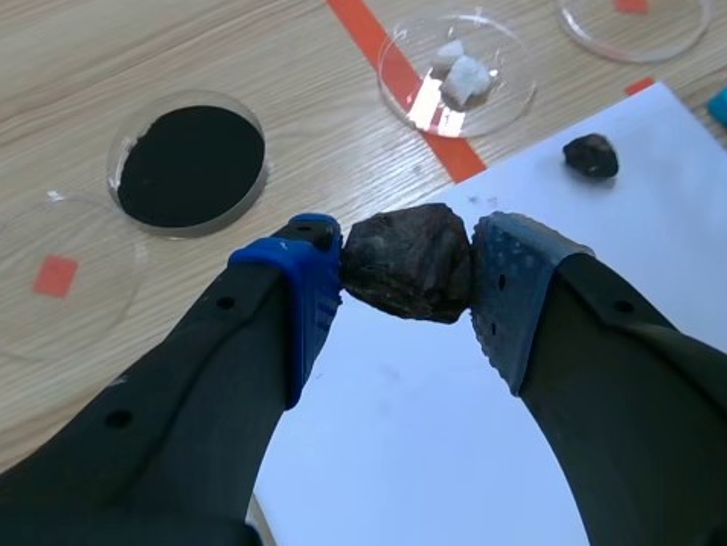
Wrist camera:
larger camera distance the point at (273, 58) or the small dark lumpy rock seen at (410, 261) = point at (273, 58)
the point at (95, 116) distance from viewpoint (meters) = 0.347
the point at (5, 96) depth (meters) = 0.356
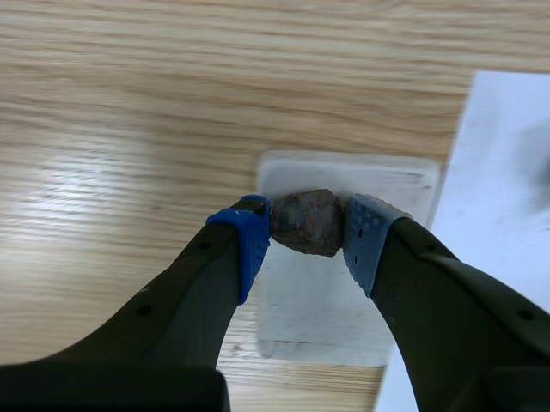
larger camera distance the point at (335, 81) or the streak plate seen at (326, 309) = streak plate seen at (326, 309)
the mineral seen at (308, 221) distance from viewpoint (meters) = 0.132
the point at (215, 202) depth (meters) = 0.136
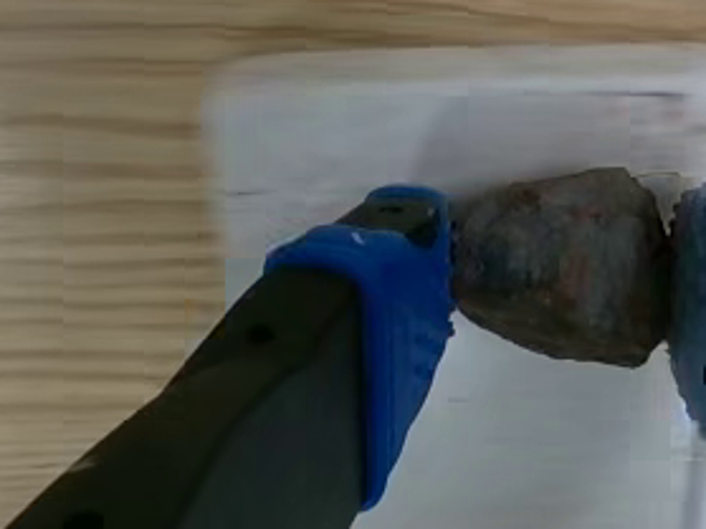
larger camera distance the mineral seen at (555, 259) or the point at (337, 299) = mineral seen at (555, 259)
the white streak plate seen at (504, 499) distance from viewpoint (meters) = 0.143
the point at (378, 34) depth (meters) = 0.121
